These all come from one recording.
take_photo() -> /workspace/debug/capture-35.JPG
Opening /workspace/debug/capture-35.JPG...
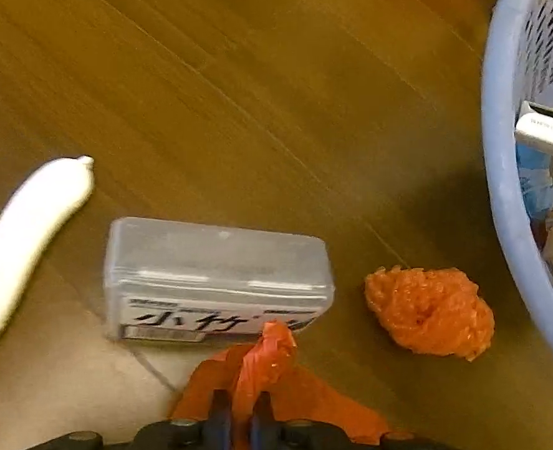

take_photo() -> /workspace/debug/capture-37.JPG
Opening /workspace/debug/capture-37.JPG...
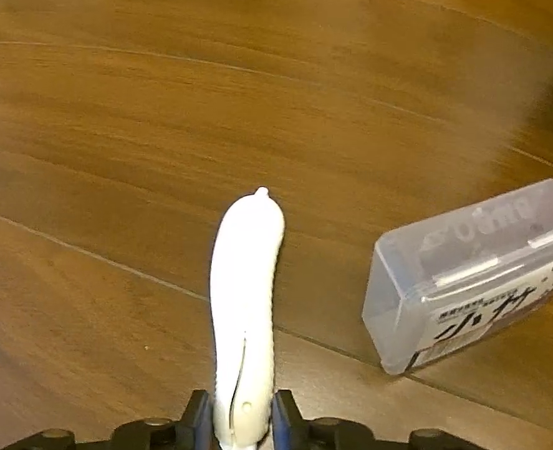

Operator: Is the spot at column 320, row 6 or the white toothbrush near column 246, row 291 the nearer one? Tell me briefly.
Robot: The white toothbrush near column 246, row 291, it seems.
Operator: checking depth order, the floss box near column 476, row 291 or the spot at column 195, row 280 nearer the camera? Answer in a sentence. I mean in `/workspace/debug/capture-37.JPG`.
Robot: The floss box near column 476, row 291 is the nearer one.
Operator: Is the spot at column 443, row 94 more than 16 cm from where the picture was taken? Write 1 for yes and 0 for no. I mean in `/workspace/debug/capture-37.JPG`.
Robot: 1
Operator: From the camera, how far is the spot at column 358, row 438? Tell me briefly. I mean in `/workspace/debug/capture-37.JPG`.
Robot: About 9.3 cm from the camera.
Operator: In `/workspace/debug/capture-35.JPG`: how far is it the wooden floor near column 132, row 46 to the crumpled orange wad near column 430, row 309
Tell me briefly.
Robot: Around 23.4 cm.
